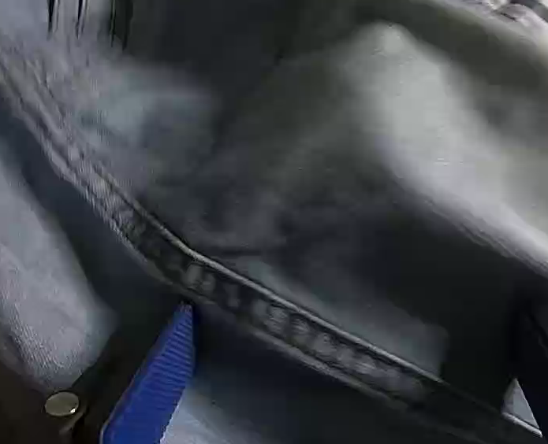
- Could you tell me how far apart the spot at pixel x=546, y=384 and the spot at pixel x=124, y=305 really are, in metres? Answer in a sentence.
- The Euclidean distance from the spot at pixel x=546, y=384 to the spot at pixel x=124, y=305 measures 0.108 metres.
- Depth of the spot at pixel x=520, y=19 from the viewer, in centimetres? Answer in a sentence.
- Looking through the camera, the spot at pixel x=520, y=19 is about 21.9 centimetres away.
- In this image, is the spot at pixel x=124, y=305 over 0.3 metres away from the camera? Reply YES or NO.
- NO.
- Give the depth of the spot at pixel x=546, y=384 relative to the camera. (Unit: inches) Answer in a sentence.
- From the viewpoint of this photo, the spot at pixel x=546, y=384 is 3.3 inches away.
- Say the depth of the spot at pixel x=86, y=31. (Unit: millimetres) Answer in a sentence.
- Looking through the camera, the spot at pixel x=86, y=31 is about 197 millimetres away.
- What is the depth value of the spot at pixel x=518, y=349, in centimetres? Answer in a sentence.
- Looking through the camera, the spot at pixel x=518, y=349 is about 10.1 centimetres away.
